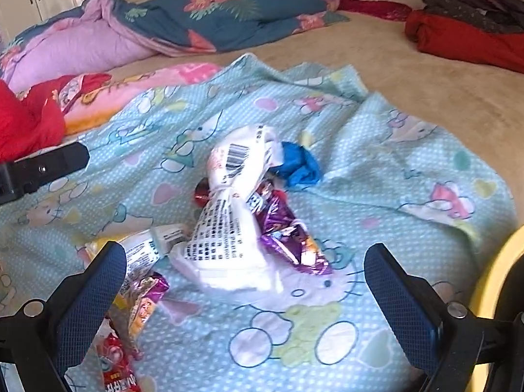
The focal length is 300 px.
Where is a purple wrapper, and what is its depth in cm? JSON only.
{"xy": [284, 234], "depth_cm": 23.2}
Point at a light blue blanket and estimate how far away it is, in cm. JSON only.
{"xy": [243, 387], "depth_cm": 16.1}
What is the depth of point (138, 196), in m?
0.33
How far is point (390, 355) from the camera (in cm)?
16.7
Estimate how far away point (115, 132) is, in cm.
45.7
